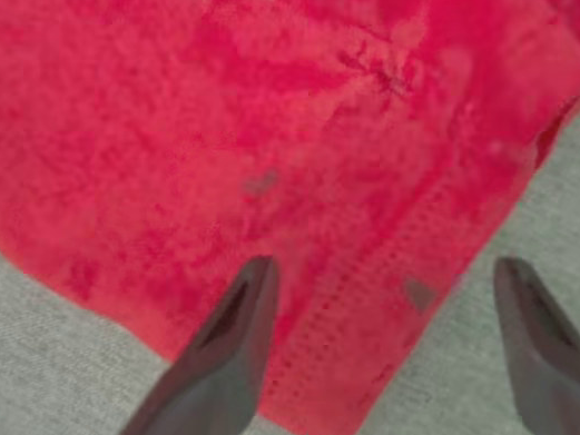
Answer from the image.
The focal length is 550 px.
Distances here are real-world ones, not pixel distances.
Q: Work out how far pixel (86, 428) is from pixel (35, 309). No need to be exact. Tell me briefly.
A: My estimate is 35 mm.
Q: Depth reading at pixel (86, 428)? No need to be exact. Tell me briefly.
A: Close to 149 mm.
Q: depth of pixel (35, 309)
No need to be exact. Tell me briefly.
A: Pixel (35, 309) sits about 142 mm away.
